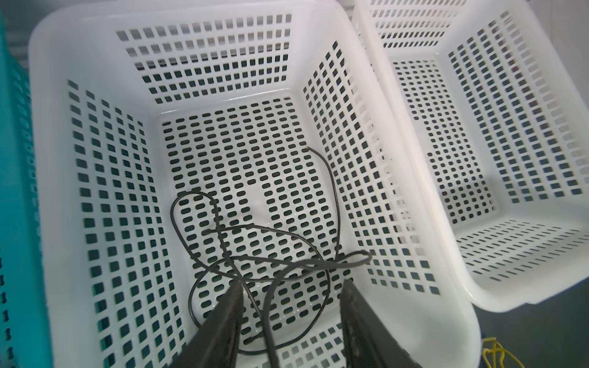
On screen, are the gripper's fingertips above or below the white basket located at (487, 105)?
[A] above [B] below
B
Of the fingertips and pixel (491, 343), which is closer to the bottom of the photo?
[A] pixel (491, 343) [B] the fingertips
A
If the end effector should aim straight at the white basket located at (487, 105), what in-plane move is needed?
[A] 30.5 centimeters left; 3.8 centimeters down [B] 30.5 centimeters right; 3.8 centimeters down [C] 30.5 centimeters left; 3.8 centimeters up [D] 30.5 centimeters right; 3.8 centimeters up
D
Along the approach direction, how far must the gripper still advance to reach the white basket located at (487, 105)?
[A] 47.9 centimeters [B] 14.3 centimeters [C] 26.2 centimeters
C
